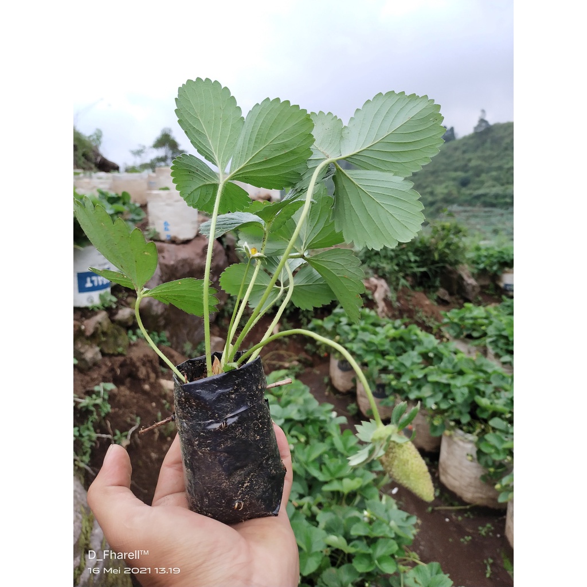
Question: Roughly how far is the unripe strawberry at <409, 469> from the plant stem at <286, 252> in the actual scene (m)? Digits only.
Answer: 0.158

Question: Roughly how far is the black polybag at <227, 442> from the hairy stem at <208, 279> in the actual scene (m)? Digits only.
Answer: 0.094

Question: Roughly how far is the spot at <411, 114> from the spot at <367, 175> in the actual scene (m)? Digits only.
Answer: 0.042

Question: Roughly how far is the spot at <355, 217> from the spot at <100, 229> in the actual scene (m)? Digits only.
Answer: 0.145

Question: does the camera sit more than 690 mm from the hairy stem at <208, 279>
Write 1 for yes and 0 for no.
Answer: 0

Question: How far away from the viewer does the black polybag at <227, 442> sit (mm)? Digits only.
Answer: 309

